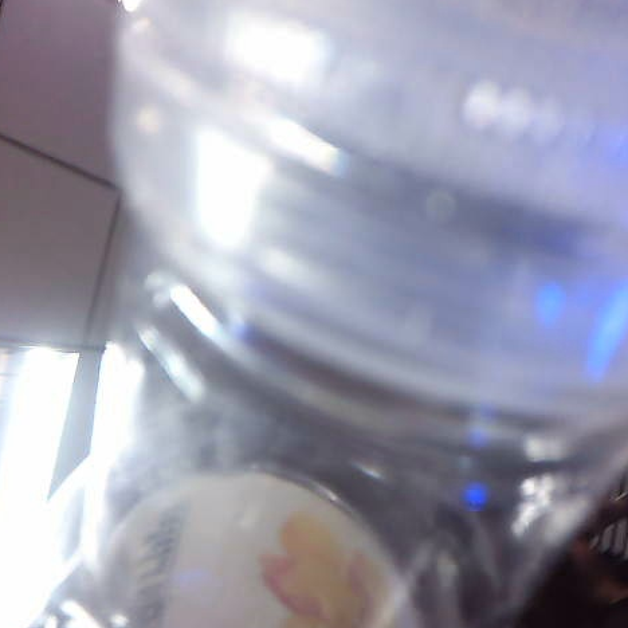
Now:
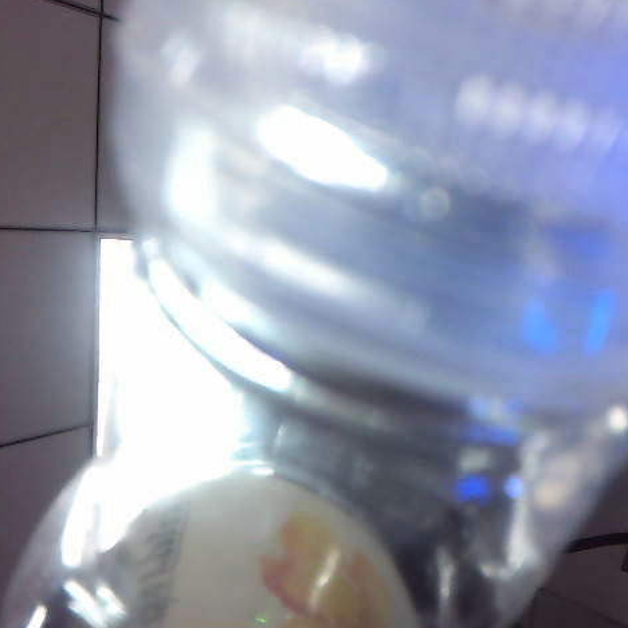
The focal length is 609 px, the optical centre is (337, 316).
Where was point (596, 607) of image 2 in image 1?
out of view
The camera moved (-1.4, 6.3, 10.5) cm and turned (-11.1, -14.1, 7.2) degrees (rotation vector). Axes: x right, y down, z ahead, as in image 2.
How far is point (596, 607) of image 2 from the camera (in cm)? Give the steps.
Same point in image 1: out of view, so can't triangulate
Depth by eye: about 327.3 cm
